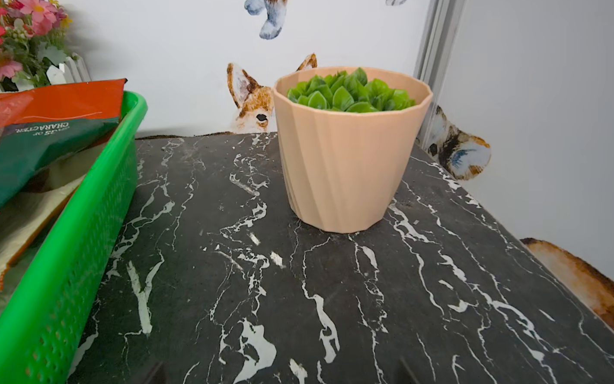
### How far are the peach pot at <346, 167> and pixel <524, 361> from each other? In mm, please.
I get 174 millimetres.

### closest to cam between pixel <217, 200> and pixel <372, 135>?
Closer: pixel <372, 135>

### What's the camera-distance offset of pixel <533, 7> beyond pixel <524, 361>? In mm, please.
143 millimetres, approximately.

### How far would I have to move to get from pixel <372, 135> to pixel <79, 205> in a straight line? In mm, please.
~198 millimetres

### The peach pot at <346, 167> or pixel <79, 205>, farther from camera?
The peach pot at <346, 167> is more distant.

